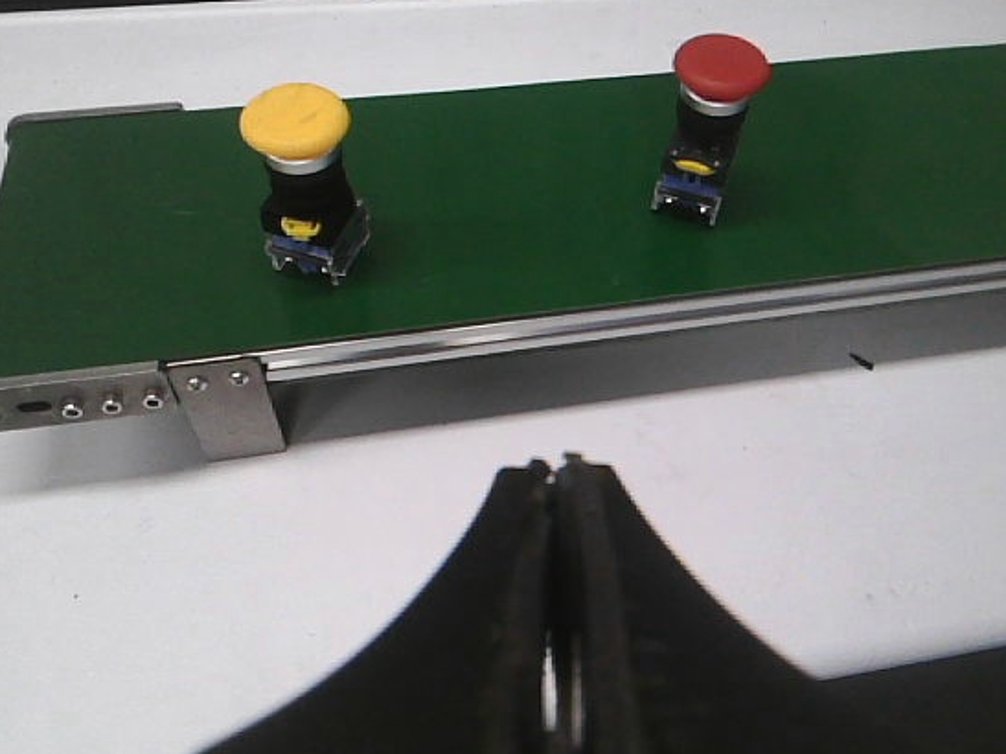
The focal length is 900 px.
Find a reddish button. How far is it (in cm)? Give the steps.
Location: (718, 65)
Edges: (675, 68), (769, 68)
Size in pixels = 769 - 675 = 94 px
Real size ≈ 3.6 cm
Distance = focal length · real size / size in pixels = 900 · 3.6 / 94 = 34.5 cm
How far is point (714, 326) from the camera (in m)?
0.40
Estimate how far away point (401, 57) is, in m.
0.58
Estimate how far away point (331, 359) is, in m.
0.36
